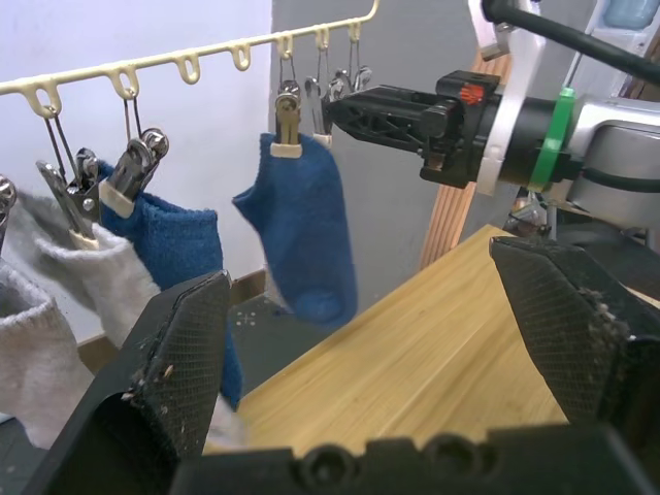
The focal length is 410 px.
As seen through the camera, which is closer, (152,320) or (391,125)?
(152,320)

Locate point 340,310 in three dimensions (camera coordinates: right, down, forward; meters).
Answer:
(0.010, 0.060, 0.376)

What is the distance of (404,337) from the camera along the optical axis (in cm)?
41.5

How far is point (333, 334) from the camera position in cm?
40.3

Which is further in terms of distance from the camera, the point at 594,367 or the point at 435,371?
the point at 435,371

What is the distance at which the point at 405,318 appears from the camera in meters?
0.439

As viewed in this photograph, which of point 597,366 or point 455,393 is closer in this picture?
point 597,366

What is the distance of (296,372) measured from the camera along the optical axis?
1.173ft

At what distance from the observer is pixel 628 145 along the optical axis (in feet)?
0.628

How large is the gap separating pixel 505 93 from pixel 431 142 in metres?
0.044

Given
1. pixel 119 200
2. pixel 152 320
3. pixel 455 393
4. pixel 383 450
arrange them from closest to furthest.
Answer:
1. pixel 383 450
2. pixel 152 320
3. pixel 119 200
4. pixel 455 393

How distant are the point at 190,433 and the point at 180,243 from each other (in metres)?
0.141

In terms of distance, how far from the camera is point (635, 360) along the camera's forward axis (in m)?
0.061

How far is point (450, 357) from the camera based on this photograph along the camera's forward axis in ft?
1.316

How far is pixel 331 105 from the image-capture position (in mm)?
253

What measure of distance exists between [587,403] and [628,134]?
173 mm

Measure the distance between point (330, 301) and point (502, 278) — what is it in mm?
266

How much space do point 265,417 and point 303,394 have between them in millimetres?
38

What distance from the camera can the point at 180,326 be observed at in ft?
0.249

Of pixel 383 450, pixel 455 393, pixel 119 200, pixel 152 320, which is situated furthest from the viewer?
pixel 455 393

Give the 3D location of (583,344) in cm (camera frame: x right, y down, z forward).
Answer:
(4.4, 1.7, 7.0)

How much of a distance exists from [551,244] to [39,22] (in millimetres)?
831

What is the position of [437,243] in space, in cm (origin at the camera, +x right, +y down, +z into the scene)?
(15.6, -0.3, 58.9)
